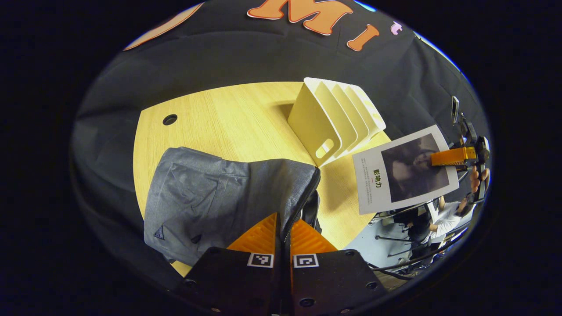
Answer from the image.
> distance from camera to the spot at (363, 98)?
44.0cm
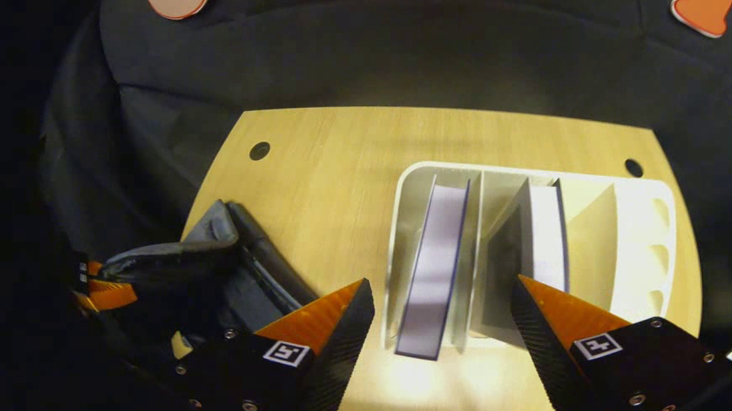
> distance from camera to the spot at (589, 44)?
22.3cm
